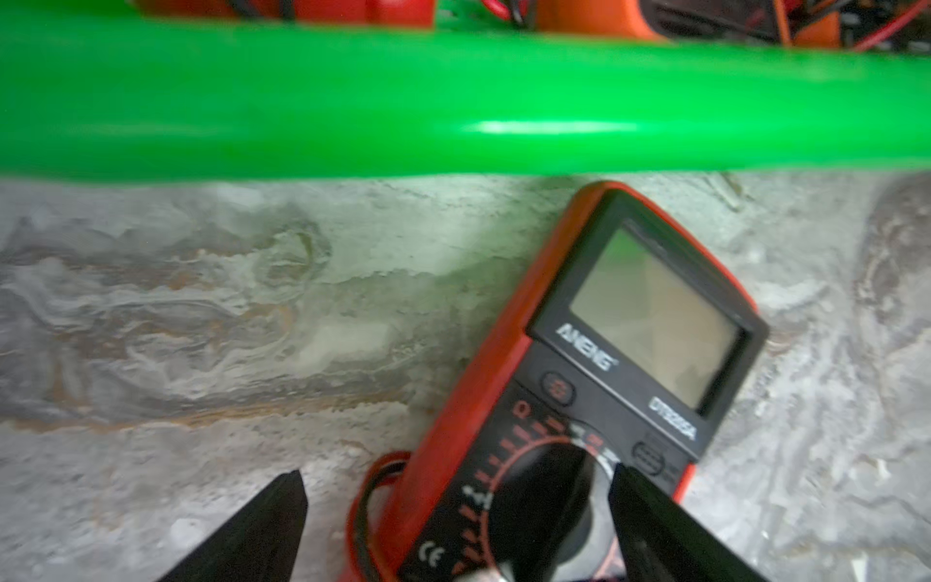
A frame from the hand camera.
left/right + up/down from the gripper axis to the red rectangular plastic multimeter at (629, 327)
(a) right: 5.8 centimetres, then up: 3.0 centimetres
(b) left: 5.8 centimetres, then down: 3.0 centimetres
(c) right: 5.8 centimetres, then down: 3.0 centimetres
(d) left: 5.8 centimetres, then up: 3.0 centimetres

a

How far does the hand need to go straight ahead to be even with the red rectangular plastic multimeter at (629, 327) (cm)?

3.2 centimetres

